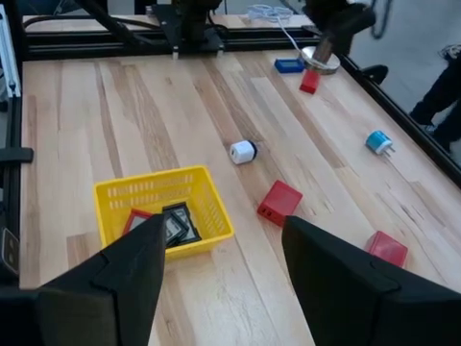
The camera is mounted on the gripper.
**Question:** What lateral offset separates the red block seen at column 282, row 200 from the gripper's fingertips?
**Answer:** About 4.5 inches to the right.

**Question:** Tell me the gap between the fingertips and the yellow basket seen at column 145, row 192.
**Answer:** About 12.9 inches from the yellow basket seen at column 145, row 192.

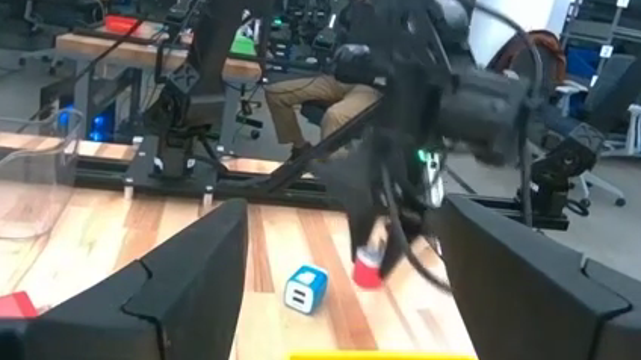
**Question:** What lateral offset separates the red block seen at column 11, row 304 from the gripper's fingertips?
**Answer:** About 9.7 inches to the left.

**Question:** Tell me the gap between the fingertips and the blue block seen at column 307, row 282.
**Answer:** About 15.8 inches from the blue block seen at column 307, row 282.

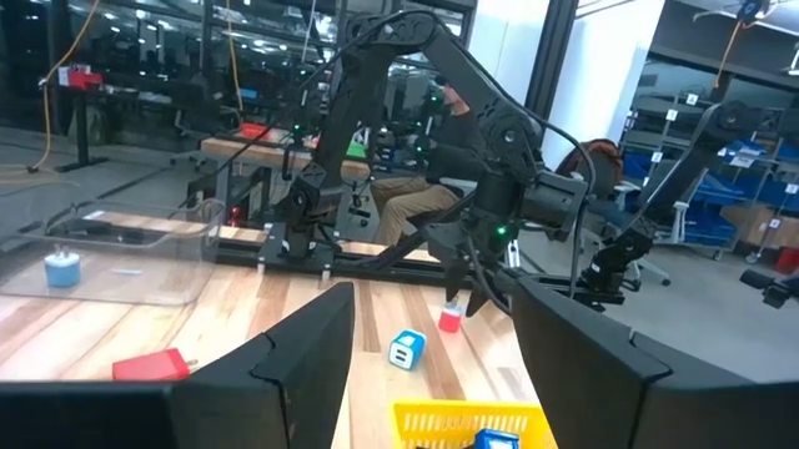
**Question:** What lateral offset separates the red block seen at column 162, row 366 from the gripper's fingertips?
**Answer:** About 9.5 inches to the left.

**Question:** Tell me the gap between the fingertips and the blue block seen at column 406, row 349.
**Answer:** About 15.6 inches from the blue block seen at column 406, row 349.

